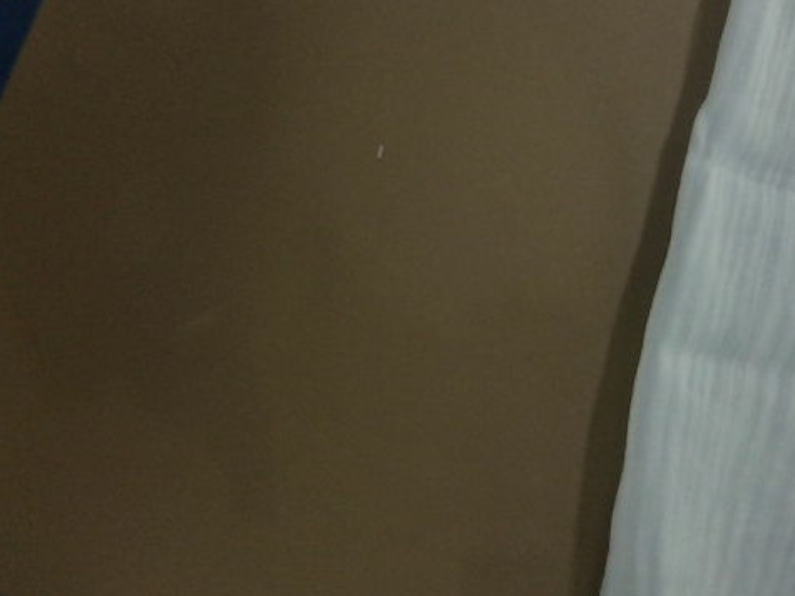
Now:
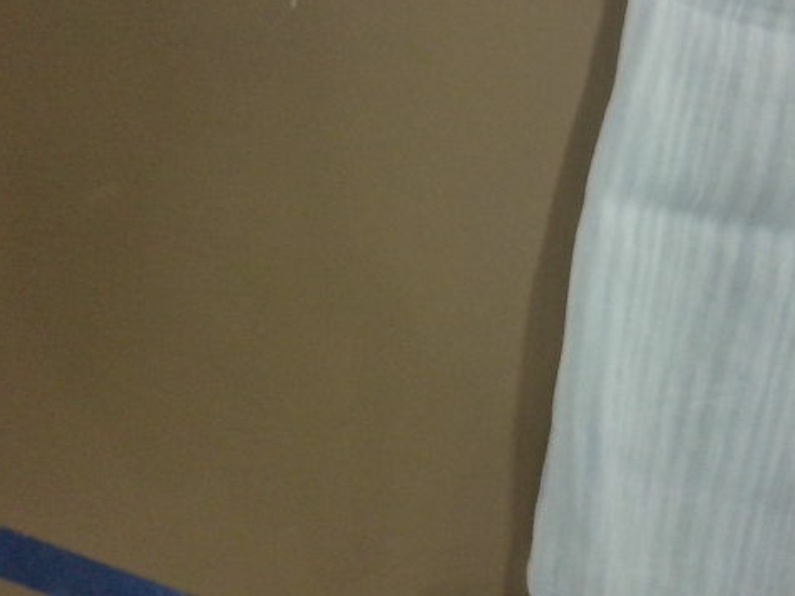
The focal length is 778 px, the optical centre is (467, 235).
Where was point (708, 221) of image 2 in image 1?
[751, 369]
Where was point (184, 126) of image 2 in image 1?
[277, 268]
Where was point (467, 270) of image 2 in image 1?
[535, 406]
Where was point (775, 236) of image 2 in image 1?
out of view
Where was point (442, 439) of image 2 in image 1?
[510, 562]
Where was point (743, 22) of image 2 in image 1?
[782, 189]
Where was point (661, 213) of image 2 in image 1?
[711, 362]
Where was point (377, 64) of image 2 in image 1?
[455, 216]
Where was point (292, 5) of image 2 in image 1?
[378, 159]
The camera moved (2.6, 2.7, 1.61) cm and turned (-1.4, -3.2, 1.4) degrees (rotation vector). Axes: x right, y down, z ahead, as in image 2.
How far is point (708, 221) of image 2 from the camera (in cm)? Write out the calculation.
Same point in image 1: (751, 369)
Lens distortion: small
With the camera's turn undone = (751, 369) rotated by (1.4, 3.2, -1.4) degrees = (803, 345)
Parallax in y = 345 - 221 = 124 px
Pixels from centre = 345 - 235 = 110 px
Depth = (focal length * move down - pixels from centre * move ahead) / parallax = (778 * 2.7 - 110 * 1.61) / 124 = (2100.6 - 177.1) / 124 = 1923.5 / 124 = 15.5 cm
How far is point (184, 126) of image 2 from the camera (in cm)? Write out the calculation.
Same point in image 1: (277, 268)
Lens distortion: small
With the camera's turn undone = (277, 268) rotated by (1.4, 3.2, -1.4) degrees = (323, 253)
Parallax in x = 323 - 184 = 139 px
Pixels from centre = 323 - 467 = -144 px
Depth = (focal length * move right - pixels from centre * move ahead) / parallax = (778 * 2.6 - (-144) * 1.61) / 139 = (2022.8 - (-231.84)) / 139 = 2254.64 / 139 = 16.2 cm
